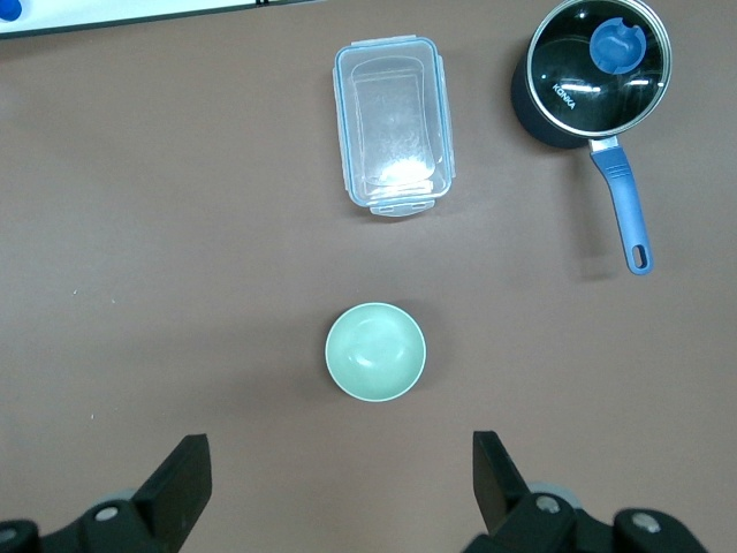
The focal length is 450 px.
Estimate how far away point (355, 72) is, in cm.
57.1
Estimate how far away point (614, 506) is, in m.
0.636
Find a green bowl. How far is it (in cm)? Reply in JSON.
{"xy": [374, 346], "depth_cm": 62.8}
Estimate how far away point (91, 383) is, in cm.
65.3
